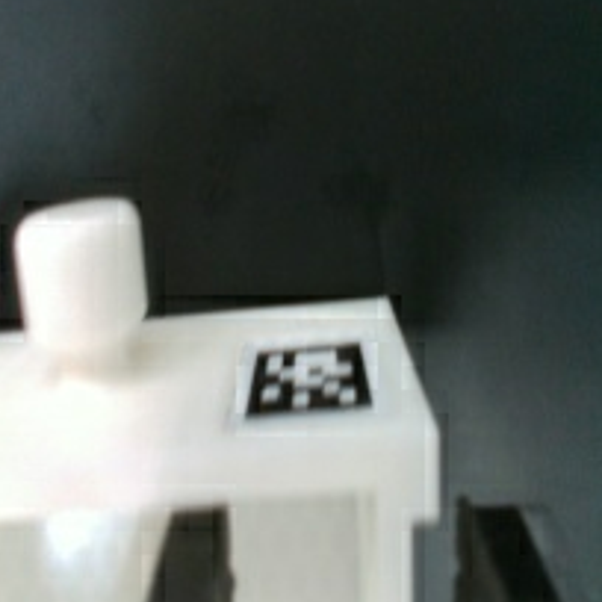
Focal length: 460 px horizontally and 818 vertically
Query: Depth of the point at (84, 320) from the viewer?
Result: ~7.5 centimeters.
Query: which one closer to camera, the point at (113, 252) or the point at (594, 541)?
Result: The point at (113, 252).
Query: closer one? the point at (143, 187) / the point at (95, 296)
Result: The point at (95, 296).
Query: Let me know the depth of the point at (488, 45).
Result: ~9.9 centimeters.
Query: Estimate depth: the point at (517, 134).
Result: ~10.2 centimeters.
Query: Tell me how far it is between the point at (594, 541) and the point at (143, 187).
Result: ~12.1 centimeters.
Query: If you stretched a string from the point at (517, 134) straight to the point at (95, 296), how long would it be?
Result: ~8.7 centimeters.
